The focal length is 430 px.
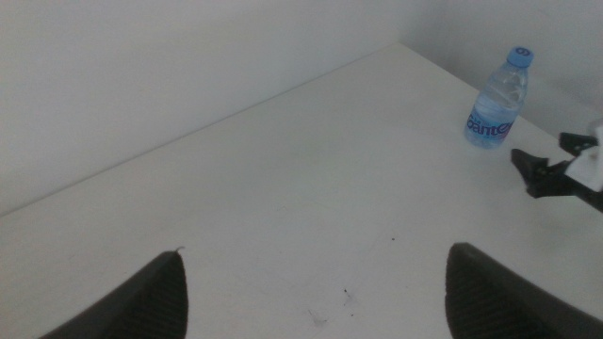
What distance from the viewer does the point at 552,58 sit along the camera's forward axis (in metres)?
0.790

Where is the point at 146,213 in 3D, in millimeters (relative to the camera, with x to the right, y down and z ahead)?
(-219, 62, 605)

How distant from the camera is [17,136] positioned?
20.96 inches

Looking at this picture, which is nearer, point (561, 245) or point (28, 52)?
point (28, 52)

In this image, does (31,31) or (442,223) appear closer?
(31,31)

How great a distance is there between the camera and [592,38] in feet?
2.351

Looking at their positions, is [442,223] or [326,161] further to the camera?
[326,161]

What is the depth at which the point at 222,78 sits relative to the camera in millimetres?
687

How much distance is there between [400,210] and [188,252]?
0.981 feet

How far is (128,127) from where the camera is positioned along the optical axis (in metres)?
0.631

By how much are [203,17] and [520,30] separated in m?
0.597

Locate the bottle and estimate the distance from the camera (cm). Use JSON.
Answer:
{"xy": [497, 98], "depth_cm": 61.8}

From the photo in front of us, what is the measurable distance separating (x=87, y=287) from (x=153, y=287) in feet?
1.636

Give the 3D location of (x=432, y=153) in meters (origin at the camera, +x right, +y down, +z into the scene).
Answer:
(0.213, -0.027, 0.691)

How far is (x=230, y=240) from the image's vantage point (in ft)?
1.898

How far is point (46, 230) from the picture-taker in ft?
1.897

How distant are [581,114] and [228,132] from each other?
64.2 centimetres

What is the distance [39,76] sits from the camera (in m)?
0.505
